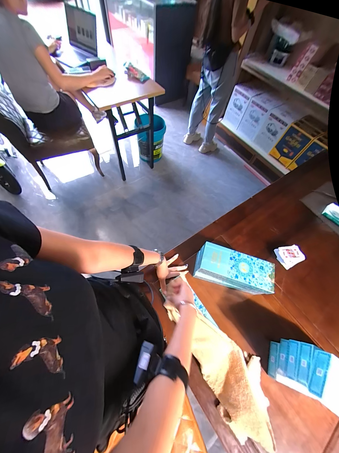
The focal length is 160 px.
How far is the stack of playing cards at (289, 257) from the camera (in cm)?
65.8
